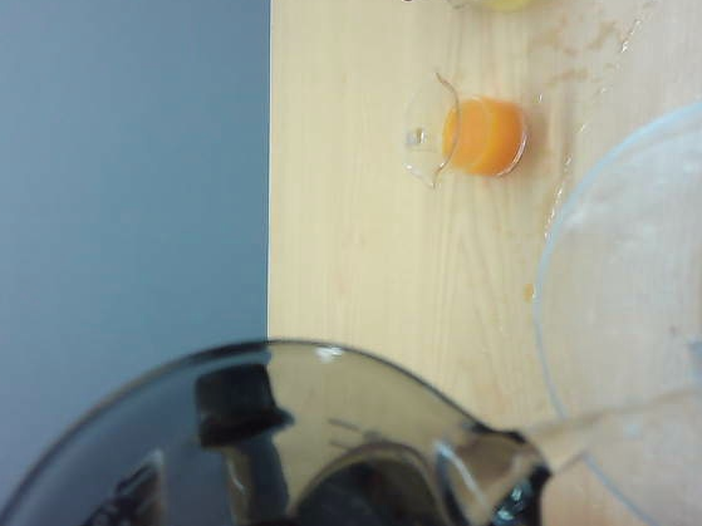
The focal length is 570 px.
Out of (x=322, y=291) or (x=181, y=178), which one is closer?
(x=322, y=291)

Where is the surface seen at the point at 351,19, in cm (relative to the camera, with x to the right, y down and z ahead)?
(0.0, -23.7, 55.8)

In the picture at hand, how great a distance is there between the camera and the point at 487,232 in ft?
1.30

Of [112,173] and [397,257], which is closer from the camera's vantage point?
[397,257]

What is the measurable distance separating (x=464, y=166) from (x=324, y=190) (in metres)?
0.26

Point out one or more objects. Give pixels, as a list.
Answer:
- smoky dark cup (255, 466)

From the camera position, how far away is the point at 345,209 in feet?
1.85

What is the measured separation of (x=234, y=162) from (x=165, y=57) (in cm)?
14.0

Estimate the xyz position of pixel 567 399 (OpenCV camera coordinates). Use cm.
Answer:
(12.8, 8.1, 33.8)

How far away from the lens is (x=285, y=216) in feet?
2.26

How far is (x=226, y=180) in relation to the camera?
0.70 metres

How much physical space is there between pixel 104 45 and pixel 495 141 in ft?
1.56

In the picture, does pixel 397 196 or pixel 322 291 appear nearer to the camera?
pixel 397 196

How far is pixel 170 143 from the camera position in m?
0.67

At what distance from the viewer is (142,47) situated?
0.65 meters

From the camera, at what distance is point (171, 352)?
0.67 m

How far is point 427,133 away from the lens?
1.263ft

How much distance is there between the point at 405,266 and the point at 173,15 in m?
0.42
